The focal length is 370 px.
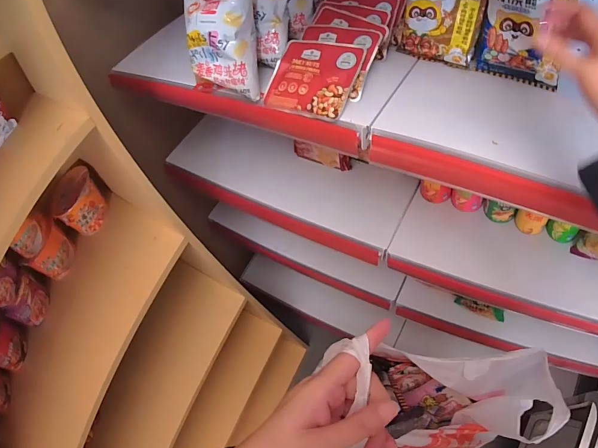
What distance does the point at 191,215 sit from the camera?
1.212 meters

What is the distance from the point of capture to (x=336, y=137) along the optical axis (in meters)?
0.461

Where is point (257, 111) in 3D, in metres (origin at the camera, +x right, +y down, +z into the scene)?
(-0.065, -0.158, 0.514)

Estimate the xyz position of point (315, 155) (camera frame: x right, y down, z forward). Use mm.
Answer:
(37, -156, 837)

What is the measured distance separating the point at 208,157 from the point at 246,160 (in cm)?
11.5

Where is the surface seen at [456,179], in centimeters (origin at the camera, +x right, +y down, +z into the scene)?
(17.6, -5.0, 38.6)

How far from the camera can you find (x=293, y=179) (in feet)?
2.793

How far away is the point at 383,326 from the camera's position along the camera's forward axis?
10.59 inches

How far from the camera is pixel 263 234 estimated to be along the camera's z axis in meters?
1.128

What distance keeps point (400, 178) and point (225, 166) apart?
1.444 feet

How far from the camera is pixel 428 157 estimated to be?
400 mm

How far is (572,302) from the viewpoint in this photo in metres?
0.551

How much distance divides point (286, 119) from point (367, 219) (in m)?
0.336

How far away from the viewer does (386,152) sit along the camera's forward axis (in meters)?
0.423

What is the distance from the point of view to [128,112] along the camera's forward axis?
0.933m
